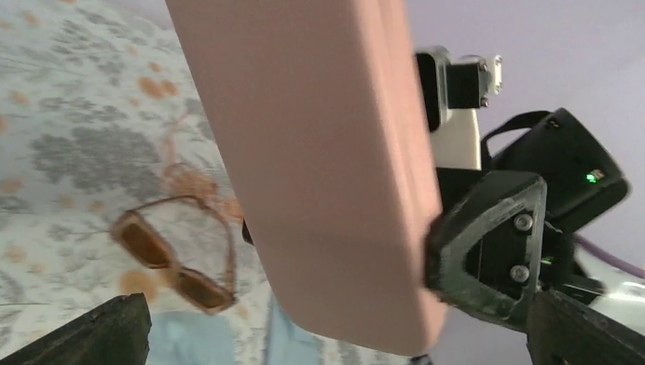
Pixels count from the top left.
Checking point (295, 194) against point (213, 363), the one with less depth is point (295, 194).
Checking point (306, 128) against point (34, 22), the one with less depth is point (306, 128).
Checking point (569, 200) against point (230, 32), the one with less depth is point (230, 32).
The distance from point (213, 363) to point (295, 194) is 34.7 cm.
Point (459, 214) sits 13.8 cm from the camera.
